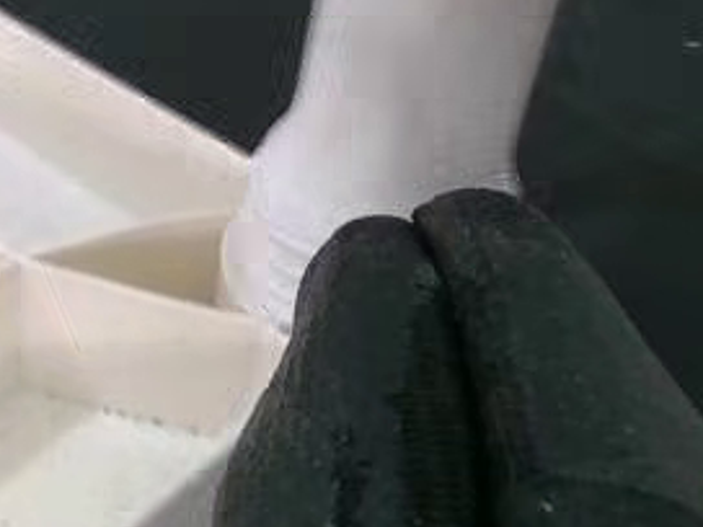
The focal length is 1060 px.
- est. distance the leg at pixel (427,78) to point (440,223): 0.086 meters
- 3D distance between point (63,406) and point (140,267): 0.029 meters
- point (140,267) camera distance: 0.204 meters
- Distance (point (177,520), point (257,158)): 0.070 meters
